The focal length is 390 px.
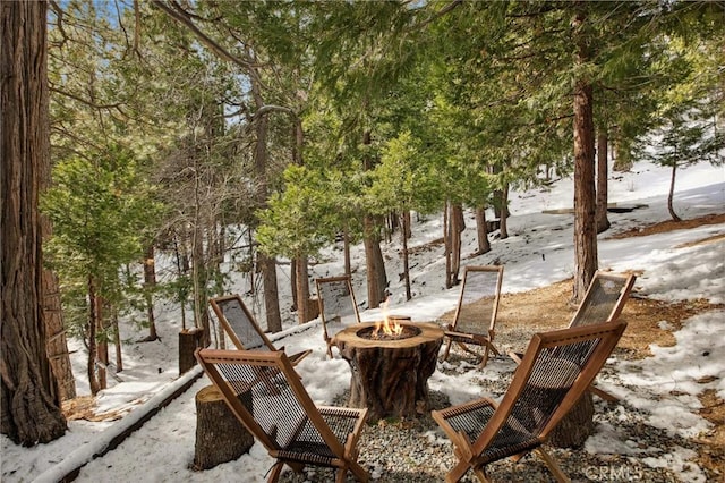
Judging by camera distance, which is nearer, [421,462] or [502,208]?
[421,462]

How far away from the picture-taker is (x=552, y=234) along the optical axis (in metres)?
15.9

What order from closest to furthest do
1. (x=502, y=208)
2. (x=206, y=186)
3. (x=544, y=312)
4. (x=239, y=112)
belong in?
(x=544, y=312) < (x=206, y=186) < (x=239, y=112) < (x=502, y=208)

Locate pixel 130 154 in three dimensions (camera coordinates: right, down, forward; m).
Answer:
(-4.50, -1.68, 7.61)

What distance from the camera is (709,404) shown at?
3.55 metres

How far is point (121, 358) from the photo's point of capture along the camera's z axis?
43.9 ft

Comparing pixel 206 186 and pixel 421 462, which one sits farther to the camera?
pixel 206 186

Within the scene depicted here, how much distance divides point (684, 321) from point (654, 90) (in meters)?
3.96

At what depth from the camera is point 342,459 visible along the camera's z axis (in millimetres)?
2518

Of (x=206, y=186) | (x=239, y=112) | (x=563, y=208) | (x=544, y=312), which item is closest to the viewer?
(x=544, y=312)

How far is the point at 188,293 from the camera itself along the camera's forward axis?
1113cm

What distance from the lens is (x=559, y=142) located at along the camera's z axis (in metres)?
8.34

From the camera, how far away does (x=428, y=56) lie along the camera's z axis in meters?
4.75

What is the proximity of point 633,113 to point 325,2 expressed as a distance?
20.9ft

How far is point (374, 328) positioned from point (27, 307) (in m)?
3.17

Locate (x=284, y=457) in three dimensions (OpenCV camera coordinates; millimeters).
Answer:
(-512, 1423, 2584)

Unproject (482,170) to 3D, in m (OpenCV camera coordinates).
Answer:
(3.60, -2.13, 11.80)

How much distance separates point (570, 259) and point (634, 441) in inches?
369

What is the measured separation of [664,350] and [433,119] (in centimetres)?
739

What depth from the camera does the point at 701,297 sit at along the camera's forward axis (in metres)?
6.31

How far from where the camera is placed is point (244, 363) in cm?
232

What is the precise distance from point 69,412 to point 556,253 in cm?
1296
